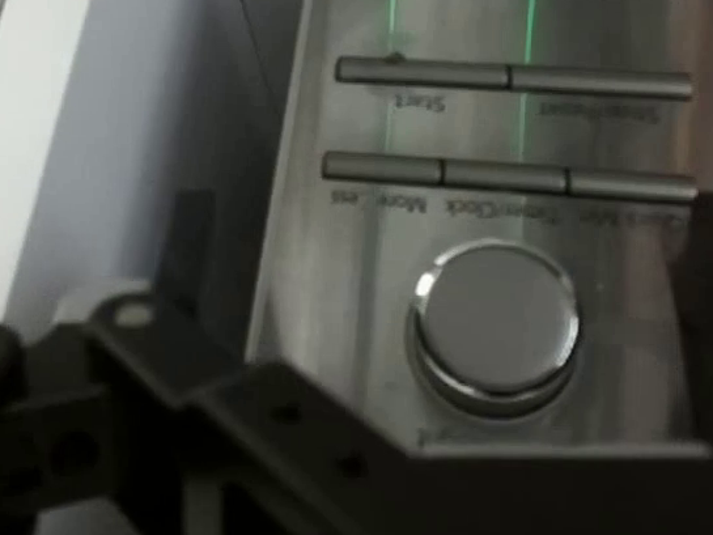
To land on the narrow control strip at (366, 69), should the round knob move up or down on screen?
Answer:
Up
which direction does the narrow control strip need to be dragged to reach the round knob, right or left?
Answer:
Right
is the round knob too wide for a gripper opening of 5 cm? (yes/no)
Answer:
No
